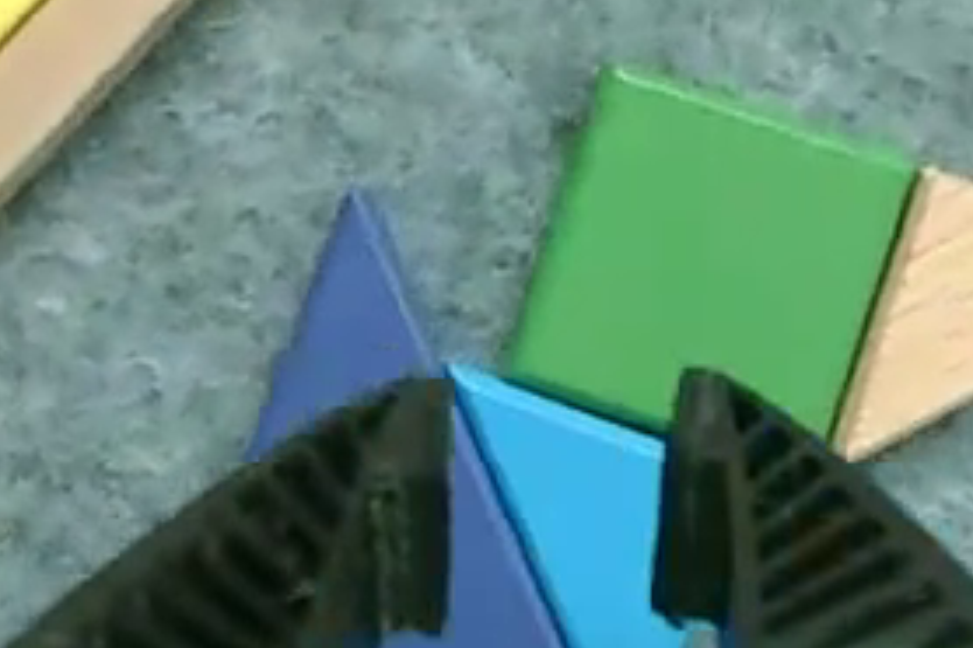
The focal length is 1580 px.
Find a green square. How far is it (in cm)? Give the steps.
Pixel: (726, 232)
Edges: (656, 427), (762, 108)
Size in the image = √((762 - 656)² + (427 - 108)²) = 336 px
Physical size ≈ 3.6 cm
Distance from the camera = focal length × physical size / size in the image = 1580 × 3.6 / 336 = 16.9 cm
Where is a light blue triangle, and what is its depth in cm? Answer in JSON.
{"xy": [575, 478], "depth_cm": 16.5}
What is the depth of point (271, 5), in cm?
17.2
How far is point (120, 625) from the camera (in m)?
0.093
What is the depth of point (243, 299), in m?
0.171
